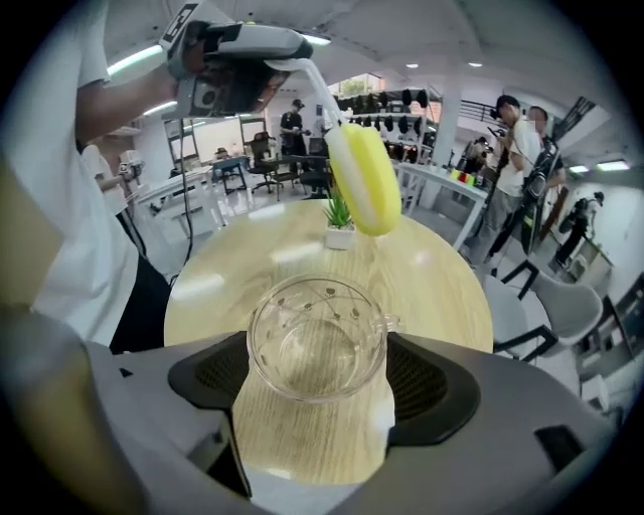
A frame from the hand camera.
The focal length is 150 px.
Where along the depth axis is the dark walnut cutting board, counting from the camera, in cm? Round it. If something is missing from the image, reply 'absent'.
absent
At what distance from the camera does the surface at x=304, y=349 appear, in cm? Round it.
About 13 cm.
